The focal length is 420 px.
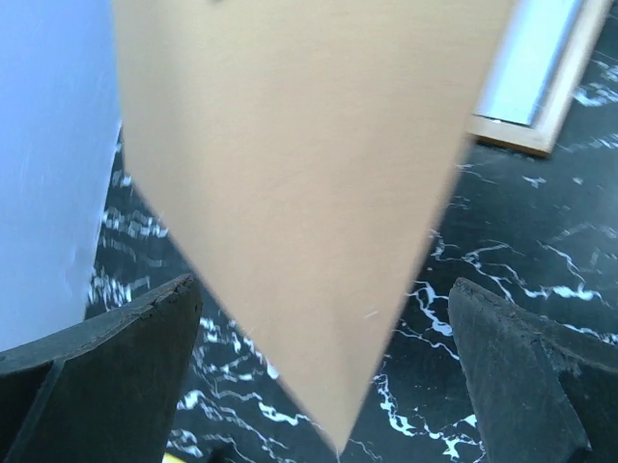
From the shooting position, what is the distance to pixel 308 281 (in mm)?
229

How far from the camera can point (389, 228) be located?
17.6 centimetres

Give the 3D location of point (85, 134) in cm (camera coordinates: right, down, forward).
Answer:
(-31.5, -13.7, 60.4)

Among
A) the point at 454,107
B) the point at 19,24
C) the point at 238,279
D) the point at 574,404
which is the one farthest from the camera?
the point at 19,24

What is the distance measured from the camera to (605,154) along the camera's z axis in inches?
13.43

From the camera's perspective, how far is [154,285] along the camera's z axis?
1.900 ft

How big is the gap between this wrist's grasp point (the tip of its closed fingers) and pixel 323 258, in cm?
6.6

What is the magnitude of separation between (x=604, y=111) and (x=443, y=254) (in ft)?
0.607

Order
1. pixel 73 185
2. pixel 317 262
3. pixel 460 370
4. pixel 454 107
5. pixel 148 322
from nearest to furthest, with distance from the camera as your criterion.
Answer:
pixel 148 322, pixel 454 107, pixel 317 262, pixel 460 370, pixel 73 185

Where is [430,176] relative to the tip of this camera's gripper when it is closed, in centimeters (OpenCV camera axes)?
(4.0, -4.0, 0.6)

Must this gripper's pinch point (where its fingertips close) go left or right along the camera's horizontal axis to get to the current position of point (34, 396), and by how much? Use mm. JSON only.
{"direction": "left", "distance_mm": 49}

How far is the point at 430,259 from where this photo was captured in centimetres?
40.5

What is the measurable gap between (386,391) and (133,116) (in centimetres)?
36.4

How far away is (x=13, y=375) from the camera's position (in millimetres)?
66

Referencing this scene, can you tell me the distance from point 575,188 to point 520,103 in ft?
0.296

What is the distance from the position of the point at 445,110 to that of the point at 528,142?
25.8 centimetres

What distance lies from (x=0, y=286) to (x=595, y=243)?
673 mm

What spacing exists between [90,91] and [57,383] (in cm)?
63.0

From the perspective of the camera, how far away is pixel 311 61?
19.5 cm

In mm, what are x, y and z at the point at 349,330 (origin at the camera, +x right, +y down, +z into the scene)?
(21, 50, 210)

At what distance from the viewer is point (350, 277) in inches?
7.94

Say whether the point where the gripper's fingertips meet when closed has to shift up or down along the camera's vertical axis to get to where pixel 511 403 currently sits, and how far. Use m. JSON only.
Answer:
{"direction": "down", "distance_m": 0.022}

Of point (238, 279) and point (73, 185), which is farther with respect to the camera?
point (73, 185)

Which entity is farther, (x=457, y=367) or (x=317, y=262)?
(x=457, y=367)

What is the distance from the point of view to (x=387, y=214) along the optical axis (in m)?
0.176

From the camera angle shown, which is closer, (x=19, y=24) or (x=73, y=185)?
(x=19, y=24)

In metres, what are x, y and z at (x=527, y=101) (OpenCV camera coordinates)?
(0.199, -0.118, 0.367)
